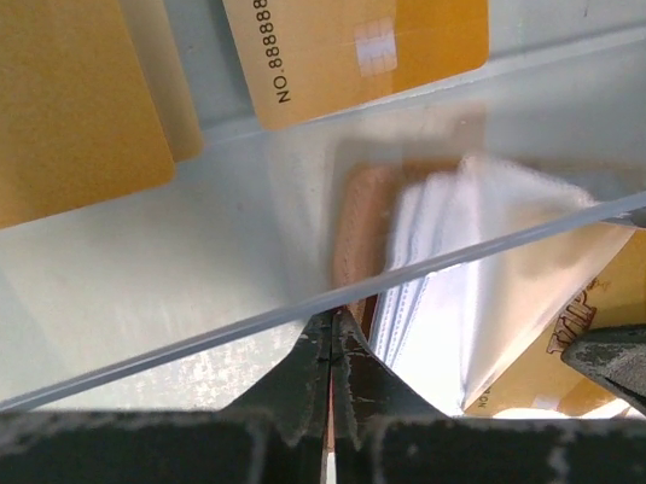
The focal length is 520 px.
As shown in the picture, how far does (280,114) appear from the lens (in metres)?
0.108

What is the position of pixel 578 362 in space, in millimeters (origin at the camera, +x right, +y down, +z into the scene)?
(80, 38, 158)

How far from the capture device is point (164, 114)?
0.301 feet

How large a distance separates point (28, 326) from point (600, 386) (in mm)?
162

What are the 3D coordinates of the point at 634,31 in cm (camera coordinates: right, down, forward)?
(8.0, -5.4, 13.1)

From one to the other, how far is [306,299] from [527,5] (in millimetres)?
89

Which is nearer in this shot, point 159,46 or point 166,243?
point 159,46

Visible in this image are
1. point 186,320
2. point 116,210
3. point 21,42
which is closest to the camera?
point 21,42

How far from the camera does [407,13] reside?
10.5 cm

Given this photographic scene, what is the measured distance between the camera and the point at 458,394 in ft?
0.568

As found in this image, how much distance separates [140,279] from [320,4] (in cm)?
7.4

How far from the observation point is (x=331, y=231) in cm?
13.2

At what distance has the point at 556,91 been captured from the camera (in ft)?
0.435

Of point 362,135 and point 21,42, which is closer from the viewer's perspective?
point 21,42

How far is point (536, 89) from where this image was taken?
0.429 ft

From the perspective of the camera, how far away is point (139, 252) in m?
0.121

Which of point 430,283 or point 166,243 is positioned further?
point 430,283

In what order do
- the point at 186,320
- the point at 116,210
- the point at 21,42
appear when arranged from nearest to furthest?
the point at 21,42 → the point at 116,210 → the point at 186,320

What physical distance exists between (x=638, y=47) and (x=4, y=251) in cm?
16.1

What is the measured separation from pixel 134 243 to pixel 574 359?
0.433 feet

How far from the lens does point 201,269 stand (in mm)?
129

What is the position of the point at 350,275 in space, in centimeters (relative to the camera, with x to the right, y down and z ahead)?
(0.8, 0.9, 14.0)
